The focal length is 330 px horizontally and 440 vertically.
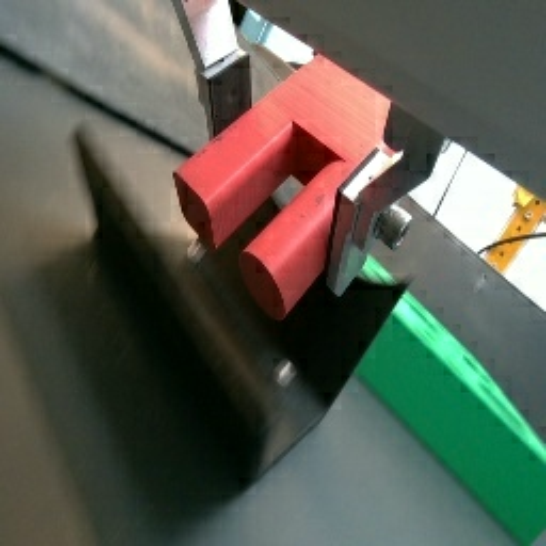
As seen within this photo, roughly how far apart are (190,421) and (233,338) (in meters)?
0.05

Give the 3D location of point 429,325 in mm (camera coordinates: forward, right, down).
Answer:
(352, 174, 42)

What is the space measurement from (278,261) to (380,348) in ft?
0.57

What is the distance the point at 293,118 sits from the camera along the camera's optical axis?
0.488 feet

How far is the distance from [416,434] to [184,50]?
41.5 centimetres

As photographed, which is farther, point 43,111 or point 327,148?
point 43,111

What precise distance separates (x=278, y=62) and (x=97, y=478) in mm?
1483

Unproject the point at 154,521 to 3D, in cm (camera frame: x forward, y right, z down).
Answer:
(9.0, -3.1, 5.1)

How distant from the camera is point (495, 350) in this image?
50.0cm

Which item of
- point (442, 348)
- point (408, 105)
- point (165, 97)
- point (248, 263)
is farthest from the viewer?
point (165, 97)

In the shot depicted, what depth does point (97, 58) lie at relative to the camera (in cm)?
30.7

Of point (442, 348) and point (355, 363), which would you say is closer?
point (355, 363)

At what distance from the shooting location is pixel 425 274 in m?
0.55

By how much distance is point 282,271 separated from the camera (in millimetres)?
117

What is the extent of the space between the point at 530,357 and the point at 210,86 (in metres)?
0.56

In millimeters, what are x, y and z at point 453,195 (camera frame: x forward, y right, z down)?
(1852, 1046, -328)

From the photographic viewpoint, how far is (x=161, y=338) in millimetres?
134

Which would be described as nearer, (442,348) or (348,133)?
(348,133)

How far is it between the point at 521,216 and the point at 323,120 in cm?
56.2

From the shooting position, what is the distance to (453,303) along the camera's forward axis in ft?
1.74

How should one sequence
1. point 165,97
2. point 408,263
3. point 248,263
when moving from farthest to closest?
point 408,263
point 165,97
point 248,263

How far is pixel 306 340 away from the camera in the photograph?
186 mm

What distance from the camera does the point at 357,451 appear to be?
186mm
